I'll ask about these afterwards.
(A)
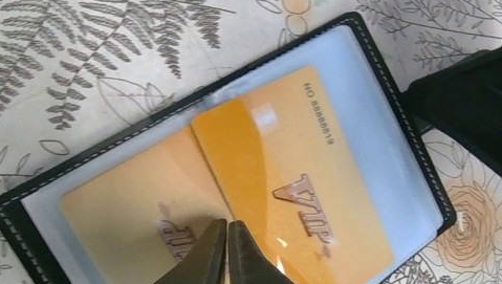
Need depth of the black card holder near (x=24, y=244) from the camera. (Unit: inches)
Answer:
5.2 inches.
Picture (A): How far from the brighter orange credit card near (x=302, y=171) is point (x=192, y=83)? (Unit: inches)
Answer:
2.0 inches.
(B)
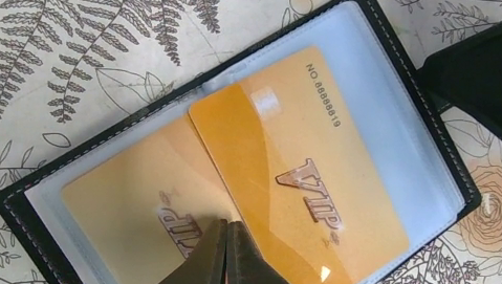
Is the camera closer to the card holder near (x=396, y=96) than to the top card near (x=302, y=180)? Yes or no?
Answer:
No.
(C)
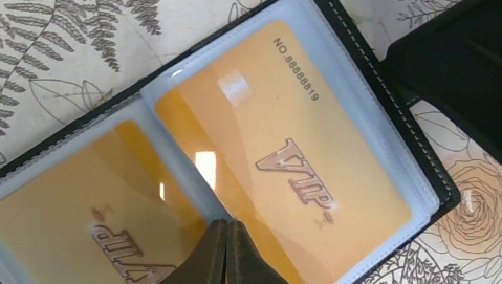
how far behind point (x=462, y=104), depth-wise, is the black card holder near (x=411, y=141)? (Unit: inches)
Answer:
1.1 inches.
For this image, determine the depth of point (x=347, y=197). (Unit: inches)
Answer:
6.1 inches.
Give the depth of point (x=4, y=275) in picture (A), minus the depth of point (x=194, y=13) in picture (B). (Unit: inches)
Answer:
-1.3 inches.
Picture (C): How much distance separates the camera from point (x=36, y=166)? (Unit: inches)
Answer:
5.4 inches.
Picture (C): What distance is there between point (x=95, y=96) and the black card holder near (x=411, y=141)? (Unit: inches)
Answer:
4.5 inches.
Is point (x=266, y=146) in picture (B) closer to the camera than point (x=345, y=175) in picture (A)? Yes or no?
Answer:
Yes.
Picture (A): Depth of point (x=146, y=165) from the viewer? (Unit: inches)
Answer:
5.8 inches.
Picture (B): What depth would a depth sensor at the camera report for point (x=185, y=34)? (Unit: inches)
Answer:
6.5 inches.
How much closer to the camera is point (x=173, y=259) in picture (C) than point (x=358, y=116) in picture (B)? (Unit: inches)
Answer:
1.0 inches.
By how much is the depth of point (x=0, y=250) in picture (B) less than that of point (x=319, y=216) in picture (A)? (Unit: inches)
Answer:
1.0 inches.
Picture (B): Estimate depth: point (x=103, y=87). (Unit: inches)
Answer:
6.1 inches.
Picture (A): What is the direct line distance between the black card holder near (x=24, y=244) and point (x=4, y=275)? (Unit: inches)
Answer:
0.6 inches.
